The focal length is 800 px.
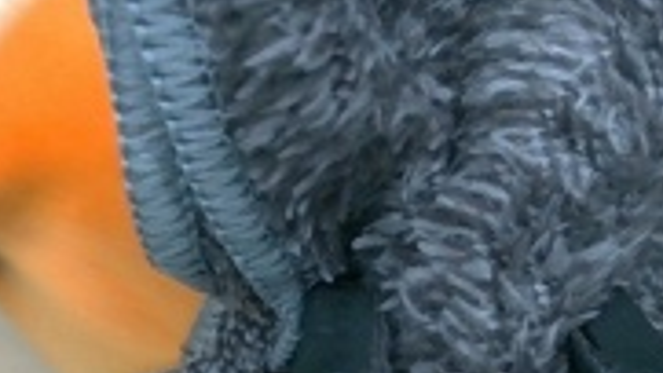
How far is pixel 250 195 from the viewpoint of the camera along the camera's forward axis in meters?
0.083

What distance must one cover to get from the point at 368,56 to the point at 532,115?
0.061 ft

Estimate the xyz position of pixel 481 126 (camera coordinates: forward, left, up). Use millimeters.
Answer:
(86, -16, 6)

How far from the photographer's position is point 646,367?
7.5 cm

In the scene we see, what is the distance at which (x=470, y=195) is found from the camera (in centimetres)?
8.3

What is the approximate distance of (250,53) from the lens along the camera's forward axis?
0.077 meters

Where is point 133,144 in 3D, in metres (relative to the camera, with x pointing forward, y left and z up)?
(0.084, 0.020, 0.004)

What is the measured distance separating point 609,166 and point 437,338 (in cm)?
2.7

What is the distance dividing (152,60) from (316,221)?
0.078 feet

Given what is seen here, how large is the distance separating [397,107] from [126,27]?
0.027m

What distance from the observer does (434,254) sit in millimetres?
84

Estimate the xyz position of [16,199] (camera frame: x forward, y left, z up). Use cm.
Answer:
(10.3, 3.9, -0.2)

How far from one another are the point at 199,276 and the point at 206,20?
0.031m

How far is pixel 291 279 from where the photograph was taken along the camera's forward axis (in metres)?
0.089

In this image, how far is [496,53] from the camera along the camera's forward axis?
0.086 meters

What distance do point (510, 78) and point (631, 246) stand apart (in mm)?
26

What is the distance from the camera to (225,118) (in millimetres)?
79

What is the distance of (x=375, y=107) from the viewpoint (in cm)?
8.2
